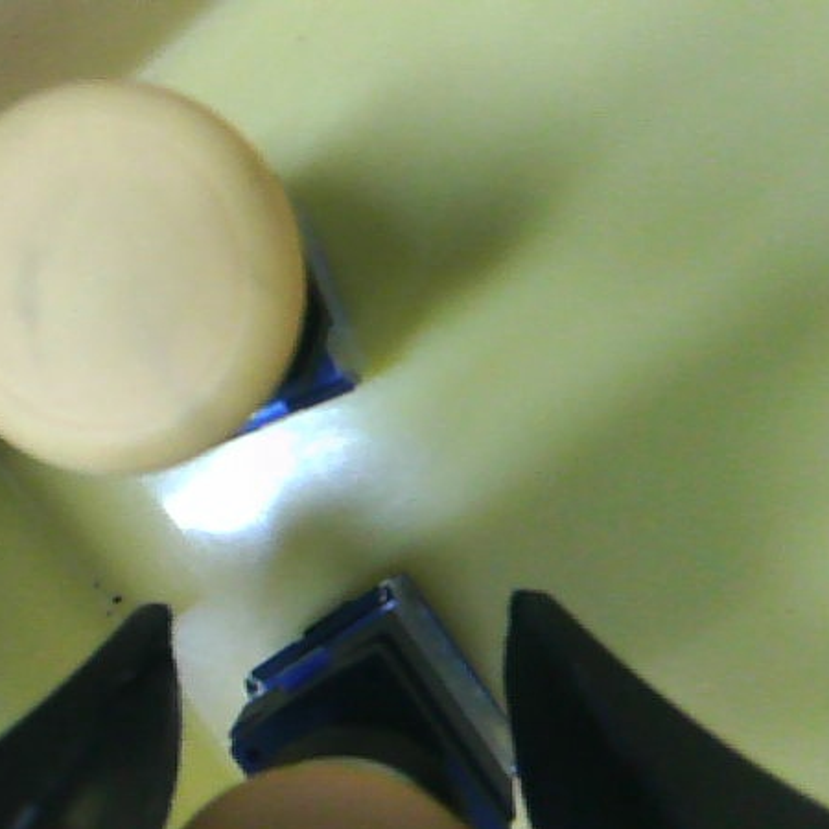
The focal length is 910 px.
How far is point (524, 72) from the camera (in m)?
0.157
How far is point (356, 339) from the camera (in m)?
0.161
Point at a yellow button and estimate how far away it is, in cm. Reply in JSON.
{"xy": [115, 275], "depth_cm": 8.9}
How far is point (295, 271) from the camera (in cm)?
9.1
